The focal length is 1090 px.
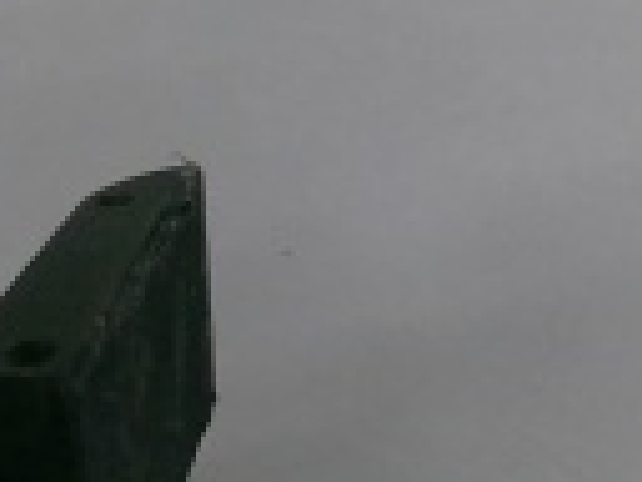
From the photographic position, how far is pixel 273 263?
0.154 m

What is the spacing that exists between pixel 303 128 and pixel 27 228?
0.043 metres

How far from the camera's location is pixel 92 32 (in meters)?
0.172

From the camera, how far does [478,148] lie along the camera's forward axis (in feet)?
0.549

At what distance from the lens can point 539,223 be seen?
0.530 ft

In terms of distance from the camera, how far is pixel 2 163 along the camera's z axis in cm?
15.8

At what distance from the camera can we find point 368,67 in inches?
6.83

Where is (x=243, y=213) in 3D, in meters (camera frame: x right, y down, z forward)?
(-0.011, -0.004, 0.158)

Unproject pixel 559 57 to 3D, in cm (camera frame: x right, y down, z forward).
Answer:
(4.0, -3.1, 17.9)

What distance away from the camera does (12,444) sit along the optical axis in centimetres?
6.9

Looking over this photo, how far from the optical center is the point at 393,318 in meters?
0.151

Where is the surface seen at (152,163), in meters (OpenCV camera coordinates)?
(-0.024, -0.011, 0.161)

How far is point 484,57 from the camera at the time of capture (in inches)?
6.97
